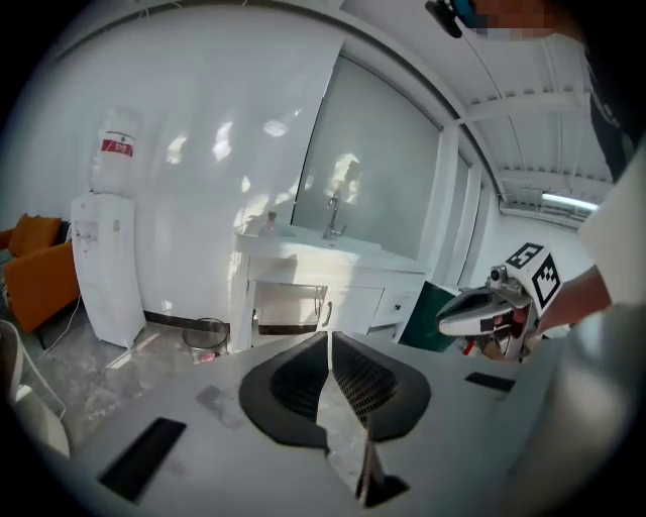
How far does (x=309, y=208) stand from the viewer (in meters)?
1.08

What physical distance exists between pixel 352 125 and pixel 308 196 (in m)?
0.74

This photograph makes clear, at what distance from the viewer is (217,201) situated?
72.3cm

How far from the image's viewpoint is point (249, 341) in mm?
504

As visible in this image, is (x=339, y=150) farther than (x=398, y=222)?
No

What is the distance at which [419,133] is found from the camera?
128.8 centimetres

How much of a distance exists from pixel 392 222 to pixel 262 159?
1238 mm

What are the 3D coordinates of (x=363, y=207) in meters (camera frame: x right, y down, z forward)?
(0.328, -0.437, 1.257)

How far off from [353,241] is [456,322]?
983 millimetres

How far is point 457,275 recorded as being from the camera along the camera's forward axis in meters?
2.00

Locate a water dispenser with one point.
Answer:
[105,262]

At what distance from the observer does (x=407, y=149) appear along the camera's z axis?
1.28 m

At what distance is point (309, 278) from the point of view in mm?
530

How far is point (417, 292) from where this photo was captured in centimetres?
82.2

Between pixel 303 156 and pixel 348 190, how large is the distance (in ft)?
1.55

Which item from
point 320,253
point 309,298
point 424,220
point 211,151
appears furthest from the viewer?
point 424,220

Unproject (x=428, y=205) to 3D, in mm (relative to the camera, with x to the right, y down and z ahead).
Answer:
(1248, -641, 1597)

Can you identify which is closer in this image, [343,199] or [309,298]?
[309,298]
